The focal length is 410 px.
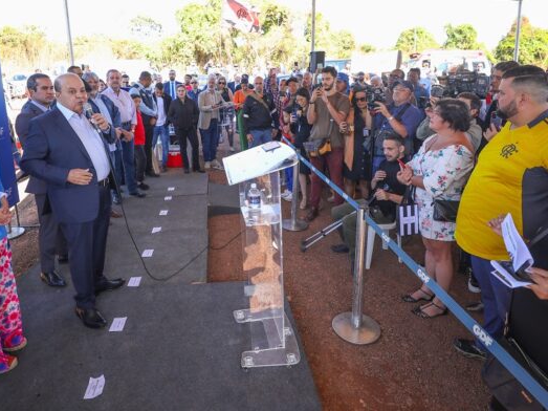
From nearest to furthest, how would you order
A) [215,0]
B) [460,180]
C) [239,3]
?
[460,180] → [239,3] → [215,0]

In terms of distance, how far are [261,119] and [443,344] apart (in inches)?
204

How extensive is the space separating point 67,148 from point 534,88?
2937mm

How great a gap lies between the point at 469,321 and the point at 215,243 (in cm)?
379

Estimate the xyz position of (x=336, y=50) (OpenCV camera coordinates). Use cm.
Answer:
(709, -1743, 4622)

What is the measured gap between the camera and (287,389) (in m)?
2.43

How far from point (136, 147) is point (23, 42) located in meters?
35.8

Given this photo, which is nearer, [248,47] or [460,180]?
[460,180]

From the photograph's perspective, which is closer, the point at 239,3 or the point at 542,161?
the point at 542,161

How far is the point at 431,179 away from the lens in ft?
9.97

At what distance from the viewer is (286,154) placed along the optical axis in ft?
8.07

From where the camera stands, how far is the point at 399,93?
4.86 m

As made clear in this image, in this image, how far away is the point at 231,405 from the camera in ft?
7.56

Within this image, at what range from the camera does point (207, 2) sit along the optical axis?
109 feet

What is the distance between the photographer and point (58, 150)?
2804 millimetres

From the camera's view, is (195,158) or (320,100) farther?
(195,158)

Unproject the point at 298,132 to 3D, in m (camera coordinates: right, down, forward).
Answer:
(0.36, -1.09, 6.14)

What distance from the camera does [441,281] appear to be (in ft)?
10.7

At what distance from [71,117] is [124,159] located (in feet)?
11.8

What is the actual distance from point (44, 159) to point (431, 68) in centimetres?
2313

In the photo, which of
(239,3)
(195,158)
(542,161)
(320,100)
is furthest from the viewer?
(239,3)

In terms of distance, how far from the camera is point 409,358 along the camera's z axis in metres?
2.92

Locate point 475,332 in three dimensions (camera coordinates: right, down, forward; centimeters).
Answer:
(83, 53, 170)
